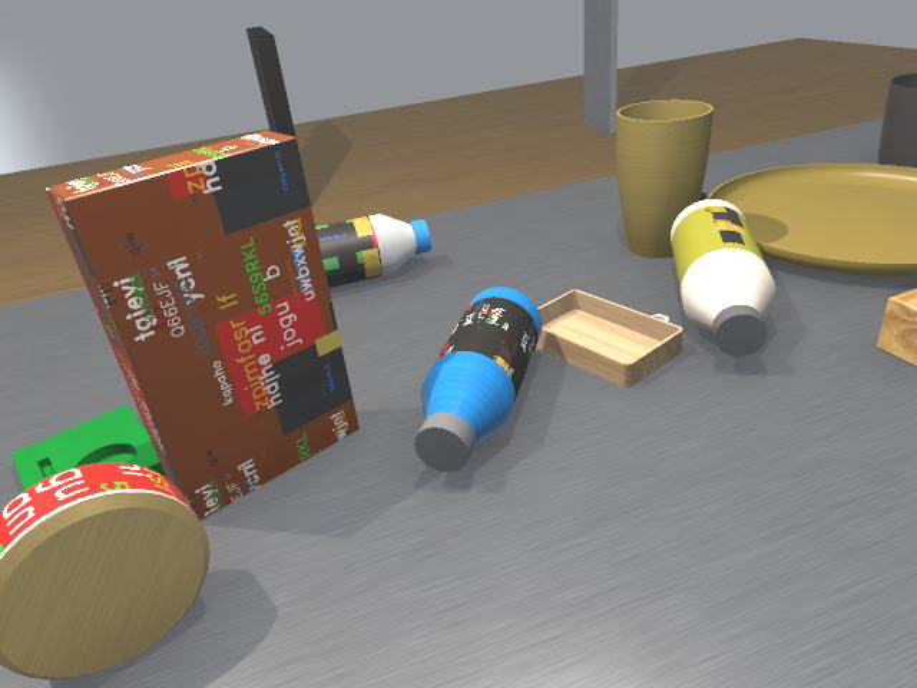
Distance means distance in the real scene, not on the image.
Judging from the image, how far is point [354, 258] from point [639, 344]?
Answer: Approximately 25.3 cm
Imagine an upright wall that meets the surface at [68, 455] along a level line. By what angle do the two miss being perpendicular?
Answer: Approximately 0°
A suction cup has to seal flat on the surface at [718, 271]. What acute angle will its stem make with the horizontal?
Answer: Approximately 56°
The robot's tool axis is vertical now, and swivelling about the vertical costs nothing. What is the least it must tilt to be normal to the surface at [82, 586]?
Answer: Approximately 90°
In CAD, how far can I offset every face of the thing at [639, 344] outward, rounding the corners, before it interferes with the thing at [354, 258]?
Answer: Approximately 15.3 cm
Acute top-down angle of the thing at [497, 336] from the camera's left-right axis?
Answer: Approximately 73°
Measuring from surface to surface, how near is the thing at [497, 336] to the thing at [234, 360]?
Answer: Approximately 4.4 cm
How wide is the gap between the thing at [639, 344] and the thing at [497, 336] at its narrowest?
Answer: Approximately 0.7 cm
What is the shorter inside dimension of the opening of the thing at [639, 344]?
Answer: Approximately 5.7 cm
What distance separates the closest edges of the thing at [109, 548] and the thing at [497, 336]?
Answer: Approximately 11.0 cm
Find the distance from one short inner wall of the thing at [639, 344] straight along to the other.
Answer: Approximately 9.3 cm
